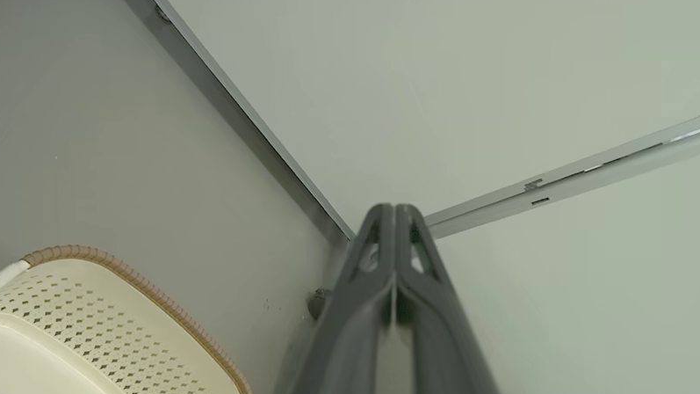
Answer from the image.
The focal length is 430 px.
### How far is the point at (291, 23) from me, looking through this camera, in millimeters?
695

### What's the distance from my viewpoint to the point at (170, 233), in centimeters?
65.6

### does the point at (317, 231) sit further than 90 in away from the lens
no

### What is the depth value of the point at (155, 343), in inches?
18.3

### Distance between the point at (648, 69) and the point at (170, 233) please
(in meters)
0.791

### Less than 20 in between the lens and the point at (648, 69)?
no

